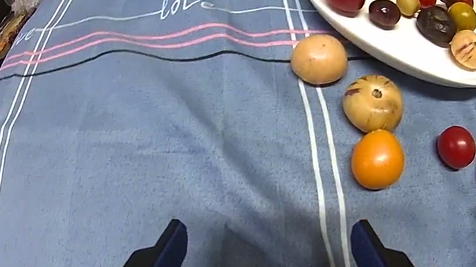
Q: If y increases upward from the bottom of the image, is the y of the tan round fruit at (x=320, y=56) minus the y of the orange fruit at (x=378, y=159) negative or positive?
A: Positive.
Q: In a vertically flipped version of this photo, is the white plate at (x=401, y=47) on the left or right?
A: Right.
